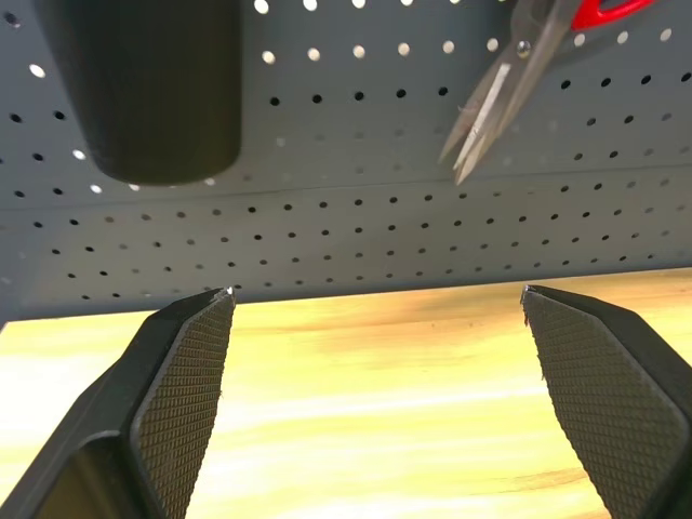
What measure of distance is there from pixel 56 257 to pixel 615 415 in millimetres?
344

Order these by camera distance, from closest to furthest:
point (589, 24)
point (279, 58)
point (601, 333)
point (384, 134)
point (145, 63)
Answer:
point (601, 333) < point (145, 63) < point (589, 24) < point (279, 58) < point (384, 134)

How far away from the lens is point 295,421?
0.863 ft

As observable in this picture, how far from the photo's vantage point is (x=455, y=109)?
0.781 feet

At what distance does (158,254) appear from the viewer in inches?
12.05

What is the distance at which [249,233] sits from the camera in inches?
11.70

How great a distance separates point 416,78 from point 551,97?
79 millimetres

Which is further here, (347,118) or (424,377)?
(424,377)

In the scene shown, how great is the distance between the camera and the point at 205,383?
8.4 cm

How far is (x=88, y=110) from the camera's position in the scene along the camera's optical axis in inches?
5.47

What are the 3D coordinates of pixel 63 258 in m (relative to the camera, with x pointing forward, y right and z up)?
(0.303, -0.202, 0.002)

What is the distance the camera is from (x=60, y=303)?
0.334m

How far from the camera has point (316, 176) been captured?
0.876ft

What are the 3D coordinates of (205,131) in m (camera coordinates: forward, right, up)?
(0.153, -0.050, 0.047)

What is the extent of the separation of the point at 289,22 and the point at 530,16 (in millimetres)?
108

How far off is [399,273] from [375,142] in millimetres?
116

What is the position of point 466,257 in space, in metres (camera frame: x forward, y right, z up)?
(0.326, 0.092, 0.003)

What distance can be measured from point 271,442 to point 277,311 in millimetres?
99

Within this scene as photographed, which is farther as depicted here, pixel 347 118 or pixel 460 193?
pixel 460 193

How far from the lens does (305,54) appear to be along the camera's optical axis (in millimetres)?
213

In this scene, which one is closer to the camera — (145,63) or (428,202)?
(145,63)

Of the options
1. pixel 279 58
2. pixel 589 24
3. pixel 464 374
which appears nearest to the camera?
pixel 589 24

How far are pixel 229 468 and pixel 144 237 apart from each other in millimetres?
162
